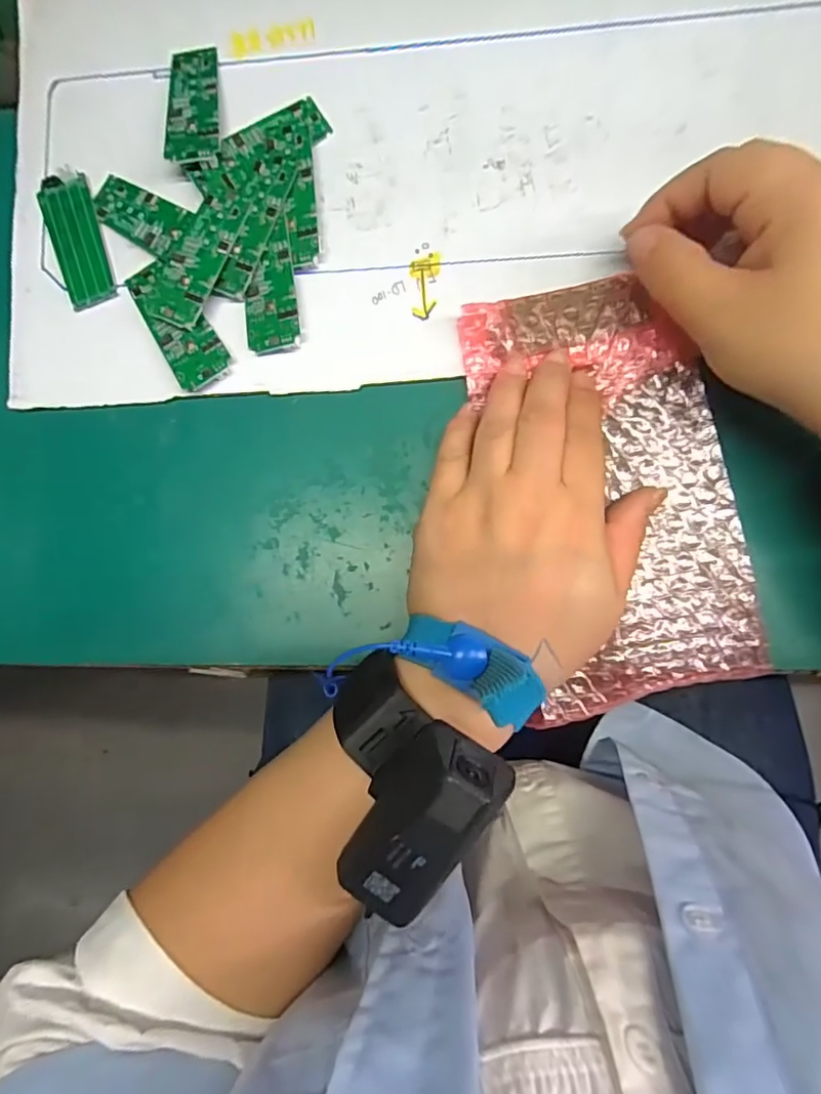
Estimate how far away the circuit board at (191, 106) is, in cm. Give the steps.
Edge pixels: (191, 50), (191, 164)
True span ≈ 5.8 cm
Apparent span = 164 − 50 = 114 px
Focal length ≈ 570 px
Distance = focal length × true span / apparent span = 570 × 5.8 / 114 = 29.0 cm
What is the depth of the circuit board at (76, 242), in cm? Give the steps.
Edge pixels: (57, 175), (95, 305)
True span ≈ 7.0 cm
Apparent span = √((95 − 57)² + (305 − 175)²) = 135 px
Distance = focal length × true span / apparent span = 570 × 7.0 / 135 = 29.6 cm
